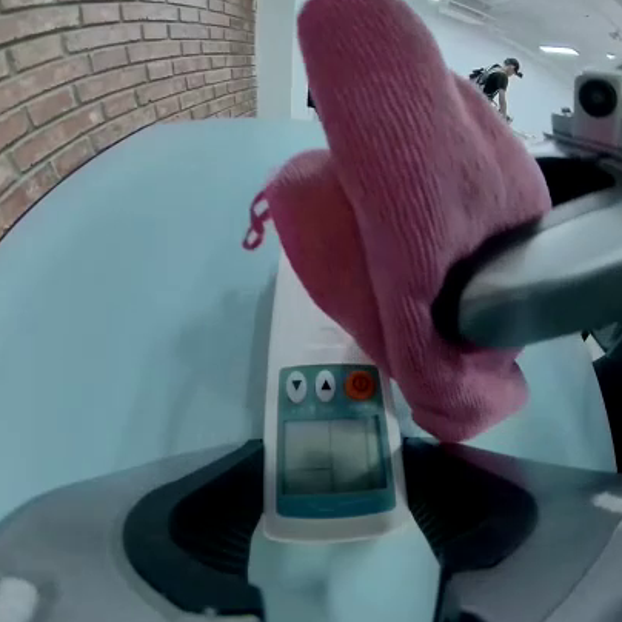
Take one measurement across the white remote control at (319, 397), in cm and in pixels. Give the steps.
Actual size: about 4.0 cm
Opposite edges: (266, 399), (390, 396)
Size in pixels = sqrt((390 - 266)^2 + (399 - 396)^2) = 124 px
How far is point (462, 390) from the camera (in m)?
0.07
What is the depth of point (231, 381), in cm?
11.2
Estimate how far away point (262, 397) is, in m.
0.11
